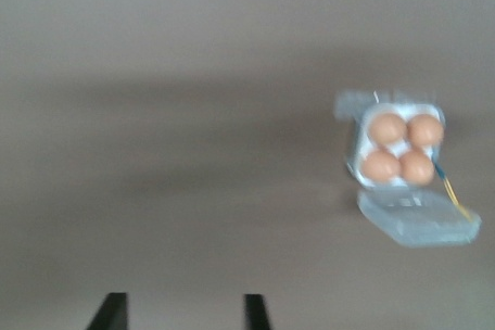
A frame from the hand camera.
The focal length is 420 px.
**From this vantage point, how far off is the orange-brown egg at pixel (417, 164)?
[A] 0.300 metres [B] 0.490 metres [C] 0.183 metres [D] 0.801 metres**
B

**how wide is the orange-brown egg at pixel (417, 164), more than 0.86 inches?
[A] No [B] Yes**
B

